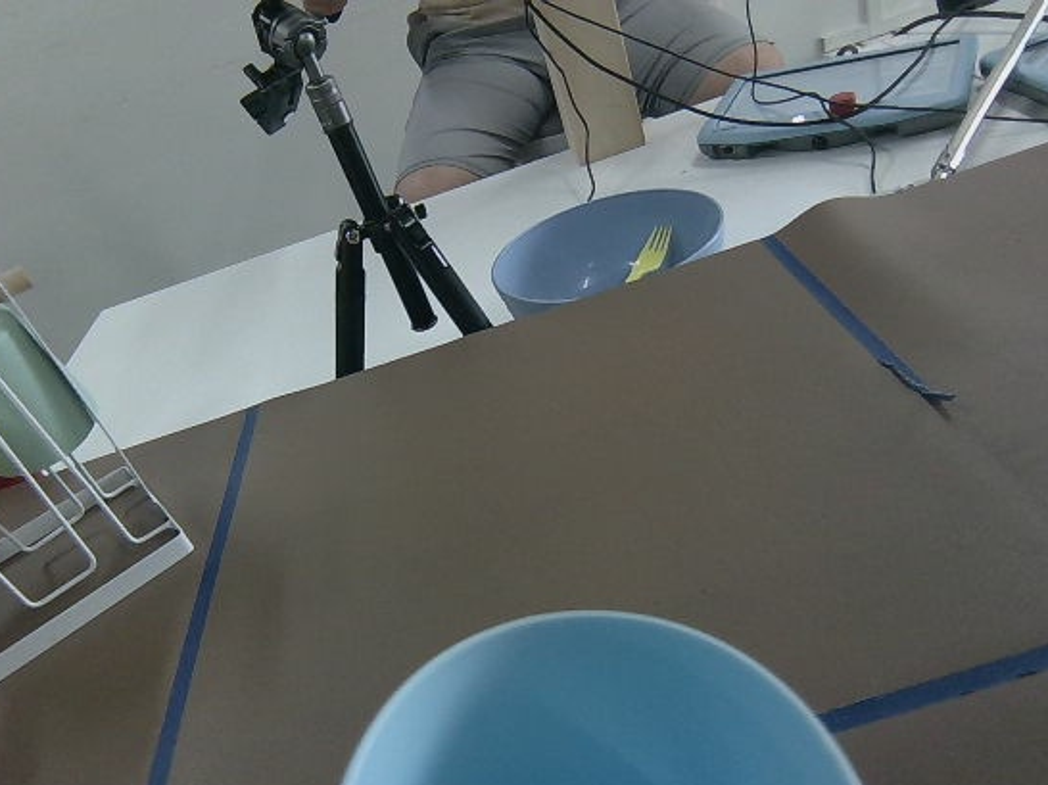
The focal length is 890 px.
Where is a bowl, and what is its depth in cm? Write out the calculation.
Position in the image: (578, 254)
Edges: (494, 280), (718, 206)
Apparent size = √((718 − 494)² + (280 − 206)²) = 236 px
Real size ≈ 19.3 cm
Depth = focal length × real size / apparent size = 890 × 19.3 / 236 = 72.8 cm
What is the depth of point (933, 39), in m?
1.07
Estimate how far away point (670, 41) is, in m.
1.34
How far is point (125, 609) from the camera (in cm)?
50.8
